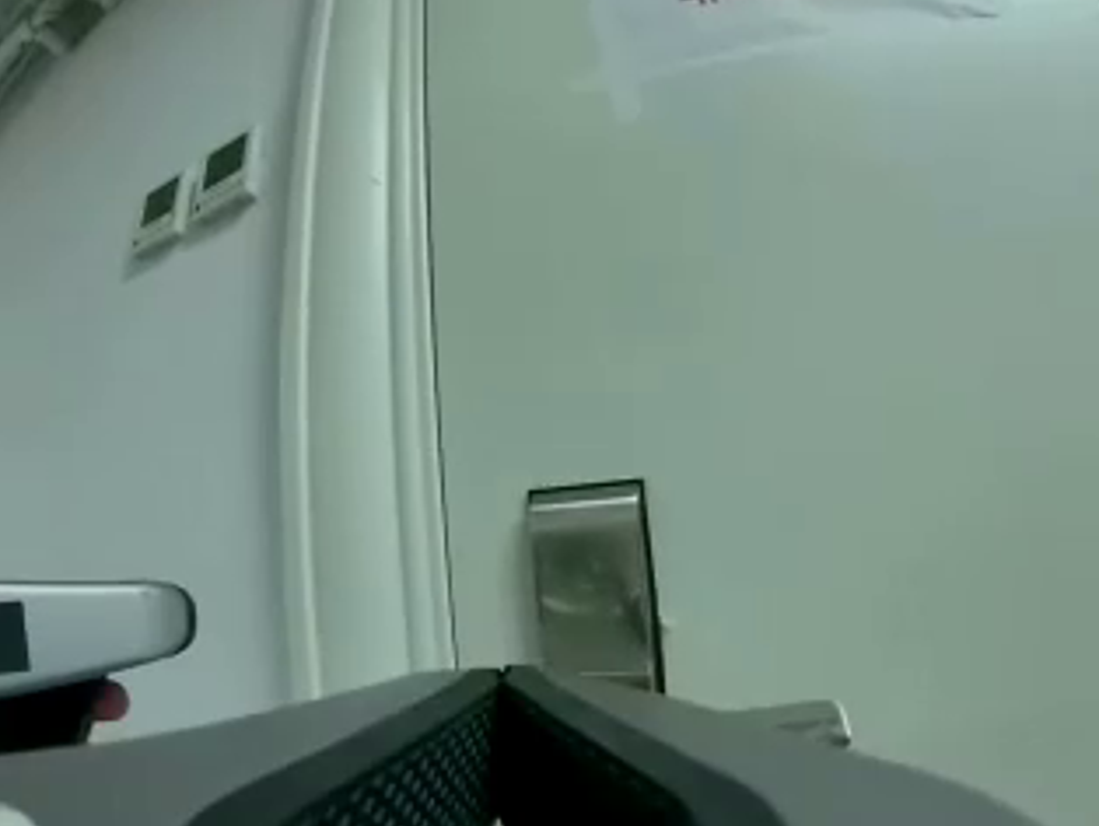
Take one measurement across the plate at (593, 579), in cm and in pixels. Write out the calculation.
True size ≈ 6.9 cm
Edge pixels: (531, 597), (653, 584)
Size in pixels = √((653 - 531)² + (597 - 584)²) = 123 px
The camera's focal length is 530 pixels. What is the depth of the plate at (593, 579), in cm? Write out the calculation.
Distance from the camera = focal length · true size / size in pixels = 530 · 6.9 / 123 = 29.7 cm
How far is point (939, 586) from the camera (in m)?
0.218
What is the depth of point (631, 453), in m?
0.293
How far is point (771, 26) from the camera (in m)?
0.291
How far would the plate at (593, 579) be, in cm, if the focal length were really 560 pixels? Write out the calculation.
Distance from the camera = focal length · true size / size in pixels = 560 · 6.9 / 123 = 31.4 cm
